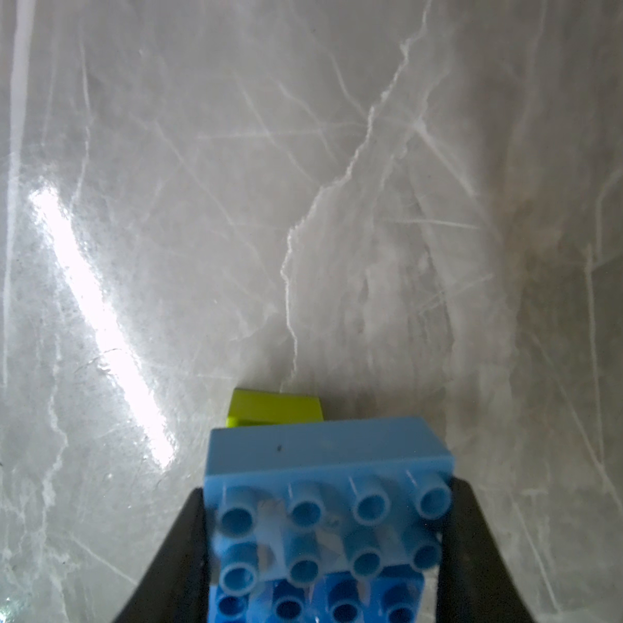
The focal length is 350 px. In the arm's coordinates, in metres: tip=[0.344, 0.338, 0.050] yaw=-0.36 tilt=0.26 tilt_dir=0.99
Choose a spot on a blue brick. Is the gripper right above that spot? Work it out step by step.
Blue brick: at (329, 452)
Going straight down, the gripper lands at: (289, 509)
Offset right in the picture ≈ 0.009 m
Offset up in the picture ≈ 0.017 m
Picture right, in the arm's axes = (cos(yaw), sin(yaw)) = (cos(-0.36), sin(-0.36)) = (0.936, -0.352)
Picture up, in the arm's axes = (-sin(yaw), cos(yaw)) = (0.352, 0.936)
Move = offset right × picture right + offset up × picture up = 0.009 × (0.936, -0.352) + 0.017 × (0.352, 0.936) = (0.014, 0.013) m
Goal = tip + move = (0.344, 0.338) + (0.014, 0.013) = (0.358, 0.351) m
Length of the move = √(0.014² + 0.013²) = 0.019 m
Lined up (within 0.02 m)? 0.019 < 0.02, so yes
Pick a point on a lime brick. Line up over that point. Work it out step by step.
Lime brick: at (274, 406)
Going straight down, the gripper lands at: (289, 509)
Offset right in the picture ≈ -0.004 m
Offset up in the picture ≈ 0.013 m
Picture right, in the arm's axes = (cos(yaw), sin(yaw)) = (cos(-0.36), sin(-0.36)) = (0.936, -0.352)
Picture up, in the arm's axes = (-sin(yaw), cos(yaw)) = (0.352, 0.936)
Move = offset right × picture right + offset up × picture up = -0.004 × (0.936, -0.352) + 0.013 × (0.352, 0.936) = (0.001, 0.014) m
Goal = tip + move = (0.344, 0.338) + (0.001, 0.014) = (0.345, 0.352) m
Length of the move = √(0.001² + 0.014²) = 0.014 m
Lined up before moving (within 0.02 m)? 0.014 < 0.02, so yes
